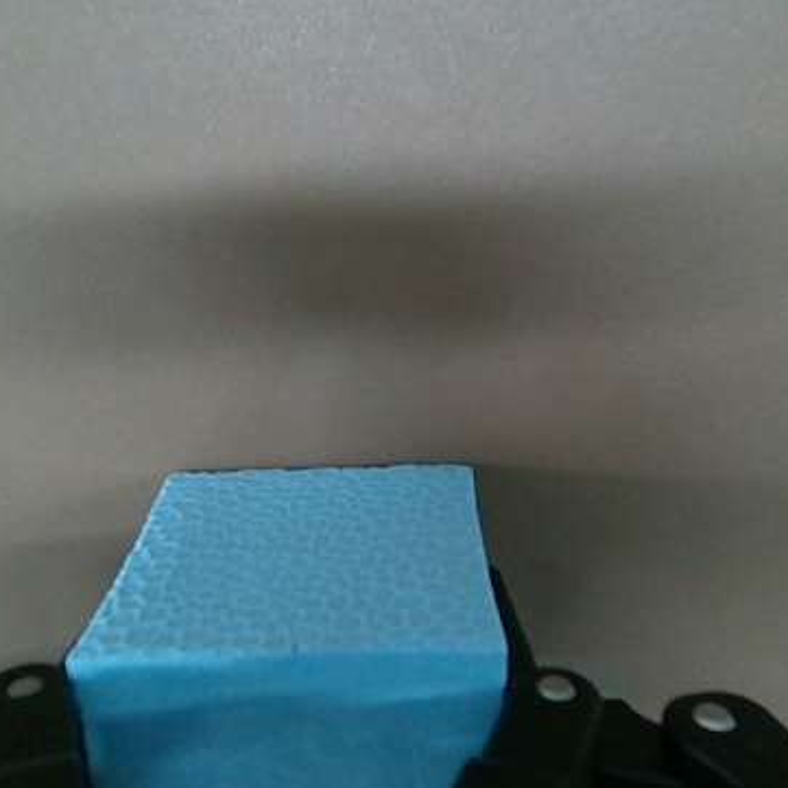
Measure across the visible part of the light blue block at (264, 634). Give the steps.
Real span ≈ 5.7 cm
Endpoints: (84, 634), (503, 634)
Apparent span = 503 - 84 = 419 px
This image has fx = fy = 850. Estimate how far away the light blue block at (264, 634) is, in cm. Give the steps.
Distance from the camera = focal length * real span / apparent span = 850 * 5.7 / 419 = 11.6 cm
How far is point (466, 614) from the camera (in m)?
0.117
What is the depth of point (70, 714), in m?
0.107
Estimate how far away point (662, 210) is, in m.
0.144
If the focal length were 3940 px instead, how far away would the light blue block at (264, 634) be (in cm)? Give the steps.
Distance from the camera = focal length * real span / apparent span = 3940 * 5.7 / 419 = 53.6 cm
